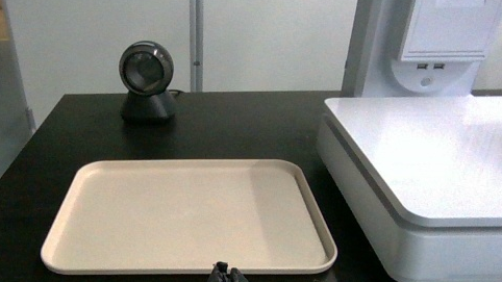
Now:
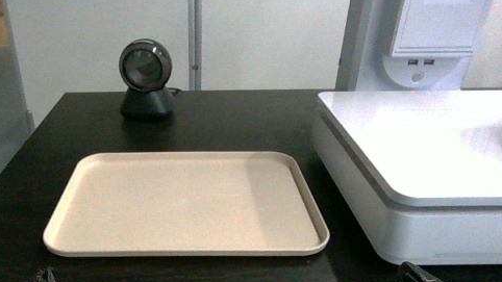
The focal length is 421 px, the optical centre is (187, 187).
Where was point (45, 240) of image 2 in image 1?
[42, 257]
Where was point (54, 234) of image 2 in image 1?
[52, 250]
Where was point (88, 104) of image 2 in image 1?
[87, 107]
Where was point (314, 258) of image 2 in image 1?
[321, 276]
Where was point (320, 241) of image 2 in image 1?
[327, 259]
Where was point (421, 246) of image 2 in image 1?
[434, 267]
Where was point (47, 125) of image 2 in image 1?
[45, 130]
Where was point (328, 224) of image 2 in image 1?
[336, 239]
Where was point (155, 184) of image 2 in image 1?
[157, 195]
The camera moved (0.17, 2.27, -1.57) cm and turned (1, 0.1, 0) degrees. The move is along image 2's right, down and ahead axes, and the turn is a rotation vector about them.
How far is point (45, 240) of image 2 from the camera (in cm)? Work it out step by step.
In image 1: (42, 257)
Lens distortion: small
Corrected for the turn = (42, 257) rotated by (-1, -0.1, 0) degrees = (41, 265)
Shift in y = 265 − 240 = 25 px
Pixels from centre = 265 − 187 = 78 px
Depth = (focal length × move down − pixels from centre × move ahead) ÷ shift = (421 × 2.27 − 78 × (-1.57)) ÷ 25 = (955.67 − (-122.46)) ÷ 25 = 1078.13 ÷ 25 = 43.1 cm
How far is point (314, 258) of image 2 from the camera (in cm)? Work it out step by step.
In image 1: (321, 276)
Lens distortion: small
Corrected for the turn = (321, 276) rotated by (-1, -0.1, 0) degrees = (321, 284)
Shift in y = 284 − 258 = 26 px
Pixels from centre = 284 − 187 = 97 px
Depth = (focal length × move down − pixels from centre × move ahead) ÷ shift = (421 × 2.27 − 97 × (-1.57)) ÷ 26 = (955.67 − (-152.29)) ÷ 26 = 1107.96 ÷ 26 = 42.6 cm
